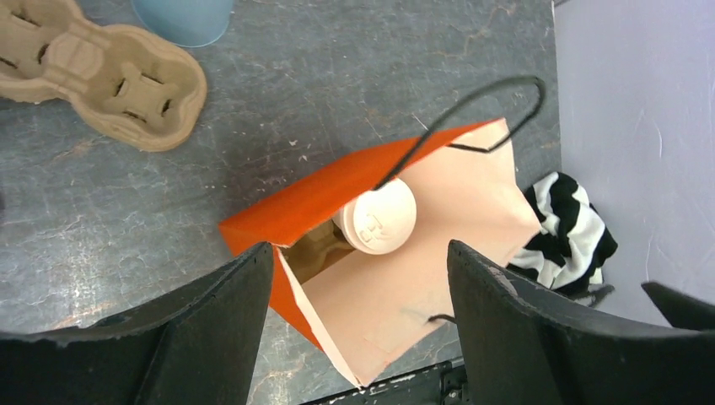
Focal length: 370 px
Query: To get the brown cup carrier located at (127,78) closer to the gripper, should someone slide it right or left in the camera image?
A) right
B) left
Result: A
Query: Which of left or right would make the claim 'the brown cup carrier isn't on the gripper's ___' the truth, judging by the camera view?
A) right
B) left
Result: A
